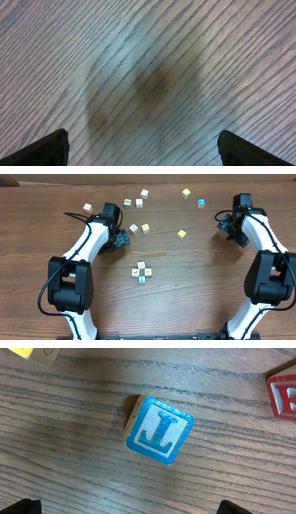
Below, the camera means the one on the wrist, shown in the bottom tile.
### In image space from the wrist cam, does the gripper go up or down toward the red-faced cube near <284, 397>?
up

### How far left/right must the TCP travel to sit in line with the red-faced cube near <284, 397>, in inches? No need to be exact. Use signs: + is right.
+4

